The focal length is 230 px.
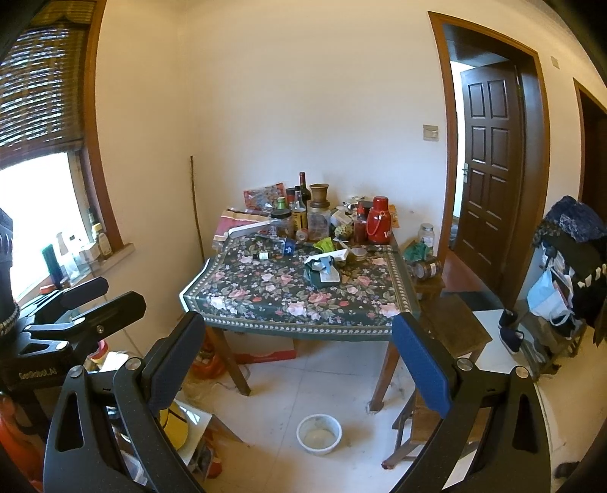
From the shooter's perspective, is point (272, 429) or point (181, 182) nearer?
point (272, 429)

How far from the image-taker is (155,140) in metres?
0.98

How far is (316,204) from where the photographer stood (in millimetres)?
971

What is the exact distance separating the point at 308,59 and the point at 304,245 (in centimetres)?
96.1

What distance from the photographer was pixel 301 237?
1010 millimetres

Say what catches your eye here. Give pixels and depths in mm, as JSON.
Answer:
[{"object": "red thermos flask", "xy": [379, 225], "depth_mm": 878}]

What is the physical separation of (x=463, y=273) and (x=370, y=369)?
1.40m

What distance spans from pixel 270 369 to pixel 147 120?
1528 millimetres

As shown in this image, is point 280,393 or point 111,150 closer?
point 111,150

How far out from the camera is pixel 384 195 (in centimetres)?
115.5

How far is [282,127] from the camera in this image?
43.58 inches

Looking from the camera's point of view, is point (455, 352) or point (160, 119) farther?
point (160, 119)

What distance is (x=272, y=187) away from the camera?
1257mm

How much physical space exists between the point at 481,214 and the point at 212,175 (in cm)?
218.2

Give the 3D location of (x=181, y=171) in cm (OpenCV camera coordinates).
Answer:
(-69.1, -47.4, 123.1)

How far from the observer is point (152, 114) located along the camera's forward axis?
908mm

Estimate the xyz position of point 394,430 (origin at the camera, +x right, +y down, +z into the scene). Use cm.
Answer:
(46.2, 84.6, 78.4)

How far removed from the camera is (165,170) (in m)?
1.10
